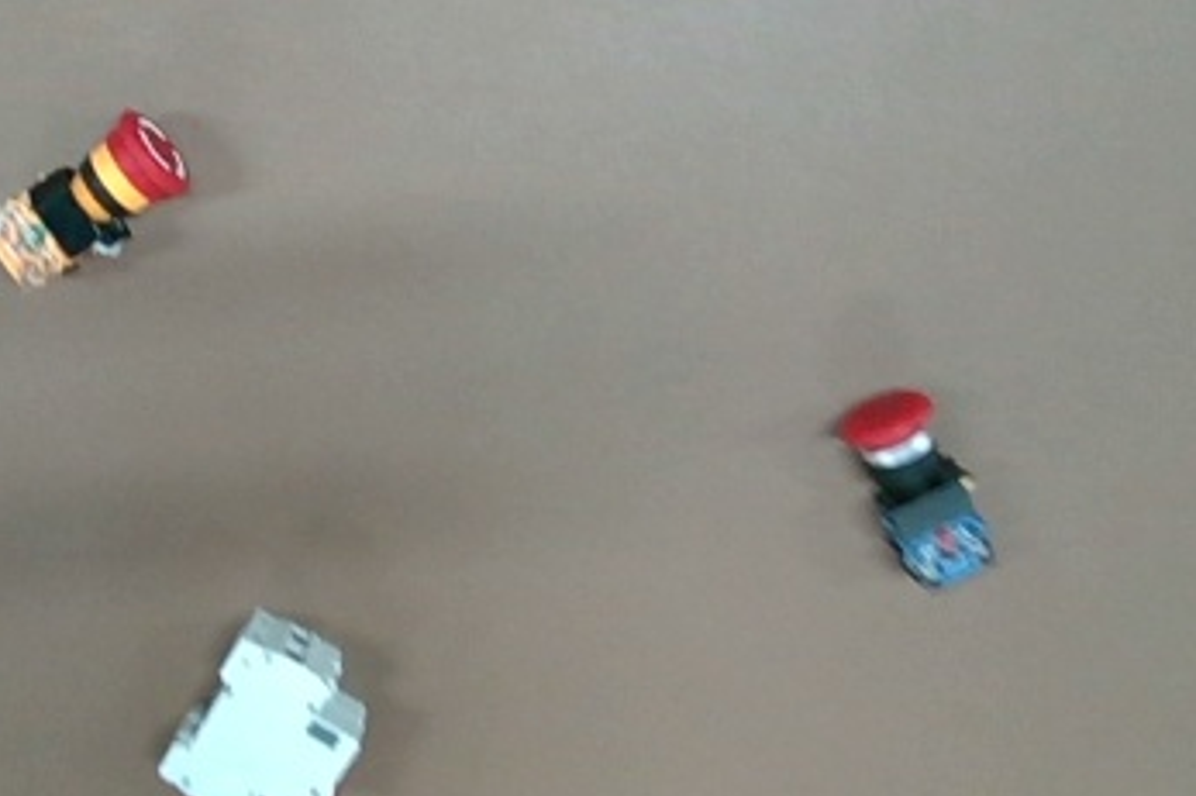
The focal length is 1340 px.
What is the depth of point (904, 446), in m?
0.533
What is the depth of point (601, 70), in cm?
53.3
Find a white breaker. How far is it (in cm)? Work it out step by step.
Location: (263, 725)
Edge pixels: (215, 693), (345, 771)
Span in pixels = sqrt((345 - 215)^2 + (771 - 693)^2) = 152 px
Actual span: about 6.3 cm
Distance = focal length * actual span / span in pixels = 1340 * 6.3 / 152 = 55.5 cm
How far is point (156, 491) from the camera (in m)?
0.571
